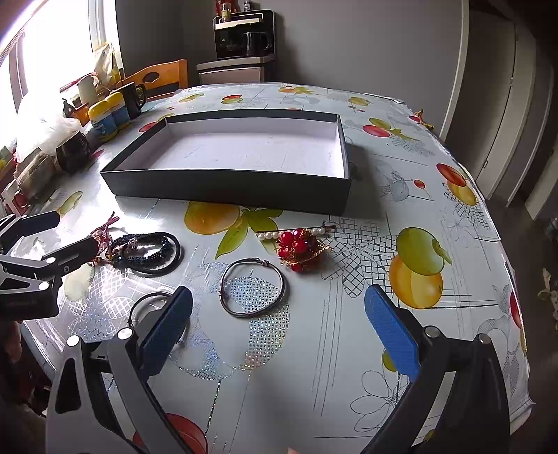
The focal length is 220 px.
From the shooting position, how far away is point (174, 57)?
1020 millimetres

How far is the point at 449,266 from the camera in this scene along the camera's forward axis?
0.491 ft

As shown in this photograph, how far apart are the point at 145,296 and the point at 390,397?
0.190 m

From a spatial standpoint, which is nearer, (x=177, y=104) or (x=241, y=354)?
(x=241, y=354)

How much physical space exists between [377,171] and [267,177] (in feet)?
0.501

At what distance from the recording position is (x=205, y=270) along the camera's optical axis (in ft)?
0.524

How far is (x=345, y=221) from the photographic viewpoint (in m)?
0.188

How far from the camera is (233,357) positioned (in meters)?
0.116

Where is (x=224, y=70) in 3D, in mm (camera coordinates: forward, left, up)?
(917, 286, 867)

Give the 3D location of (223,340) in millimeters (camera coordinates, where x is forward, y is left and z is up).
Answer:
(124, 34, -72)

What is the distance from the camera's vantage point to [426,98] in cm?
100.7

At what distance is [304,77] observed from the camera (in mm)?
1158

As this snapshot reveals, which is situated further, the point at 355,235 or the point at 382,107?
the point at 382,107

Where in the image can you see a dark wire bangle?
(252, 287)

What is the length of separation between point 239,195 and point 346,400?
0.185 metres

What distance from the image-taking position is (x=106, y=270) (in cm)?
15.6

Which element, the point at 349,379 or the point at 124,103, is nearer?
the point at 349,379

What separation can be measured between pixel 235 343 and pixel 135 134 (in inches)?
19.28

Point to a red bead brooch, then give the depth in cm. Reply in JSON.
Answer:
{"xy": [299, 246], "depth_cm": 15.0}
